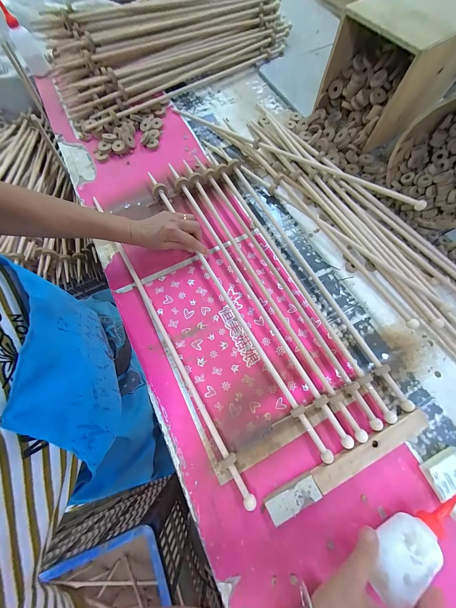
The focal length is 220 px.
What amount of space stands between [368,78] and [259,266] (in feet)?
1.68

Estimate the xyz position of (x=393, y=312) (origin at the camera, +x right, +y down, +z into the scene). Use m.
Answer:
(0.334, 0.017, 0.436)

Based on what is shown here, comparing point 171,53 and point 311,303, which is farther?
point 171,53

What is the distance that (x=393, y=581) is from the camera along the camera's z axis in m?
0.26

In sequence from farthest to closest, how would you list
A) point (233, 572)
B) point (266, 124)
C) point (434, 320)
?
point (266, 124)
point (434, 320)
point (233, 572)

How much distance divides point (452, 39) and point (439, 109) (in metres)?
0.14

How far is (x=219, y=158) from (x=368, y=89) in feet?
1.24

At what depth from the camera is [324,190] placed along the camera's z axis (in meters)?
0.52

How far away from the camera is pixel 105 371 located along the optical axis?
10.49 inches

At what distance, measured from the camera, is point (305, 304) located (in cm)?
44.4

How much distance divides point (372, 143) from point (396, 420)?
633mm

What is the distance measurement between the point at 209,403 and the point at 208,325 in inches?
5.54

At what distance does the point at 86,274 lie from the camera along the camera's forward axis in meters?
0.73

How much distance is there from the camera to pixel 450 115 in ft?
1.39

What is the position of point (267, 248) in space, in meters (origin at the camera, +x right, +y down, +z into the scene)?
(0.089, -0.125, 0.489)

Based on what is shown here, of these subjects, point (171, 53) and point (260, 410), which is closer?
point (260, 410)

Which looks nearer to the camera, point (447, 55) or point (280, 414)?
point (280, 414)

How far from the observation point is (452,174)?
1.427ft

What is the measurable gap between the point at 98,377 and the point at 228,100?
846 millimetres

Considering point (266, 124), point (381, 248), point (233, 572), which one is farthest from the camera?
point (266, 124)

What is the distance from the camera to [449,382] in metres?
0.39

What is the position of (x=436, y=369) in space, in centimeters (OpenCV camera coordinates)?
(38.1, 12.0, 39.6)

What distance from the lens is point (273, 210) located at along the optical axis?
0.53m
